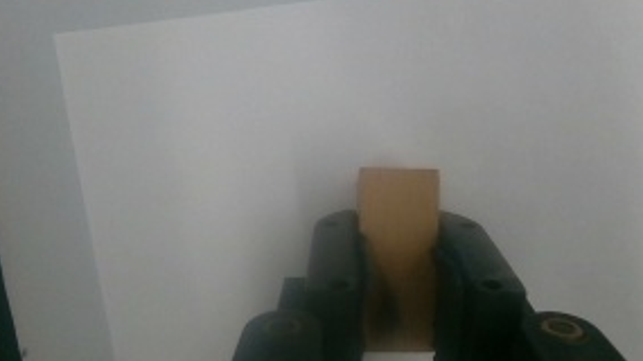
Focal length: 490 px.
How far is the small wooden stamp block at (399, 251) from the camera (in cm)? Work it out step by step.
Actual size ≈ 3.5 cm
Opposite edges: (399, 168), (399, 350)
Apparent size = 350 − 168 = 182 px
Depth = focal length × actual size ÷ apparent size = 490 × 3.5 ÷ 182 = 9.4 cm
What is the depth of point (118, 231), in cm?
11.4
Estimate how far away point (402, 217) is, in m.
0.09
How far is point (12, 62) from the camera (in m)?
0.11
